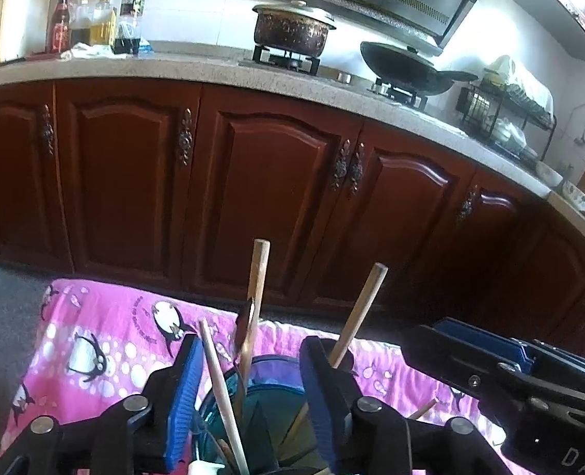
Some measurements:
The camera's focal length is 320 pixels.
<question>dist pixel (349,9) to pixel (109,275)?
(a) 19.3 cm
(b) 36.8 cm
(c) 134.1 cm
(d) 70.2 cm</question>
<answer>c</answer>
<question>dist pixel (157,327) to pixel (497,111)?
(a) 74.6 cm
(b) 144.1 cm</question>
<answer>b</answer>
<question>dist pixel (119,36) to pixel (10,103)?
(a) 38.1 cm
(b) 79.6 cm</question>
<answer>a</answer>
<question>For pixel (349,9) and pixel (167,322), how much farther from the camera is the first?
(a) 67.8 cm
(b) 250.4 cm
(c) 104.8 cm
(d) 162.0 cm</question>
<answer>a</answer>
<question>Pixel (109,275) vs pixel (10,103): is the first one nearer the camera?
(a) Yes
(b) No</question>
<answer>b</answer>
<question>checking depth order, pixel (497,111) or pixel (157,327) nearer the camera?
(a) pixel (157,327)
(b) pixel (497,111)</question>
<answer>a</answer>
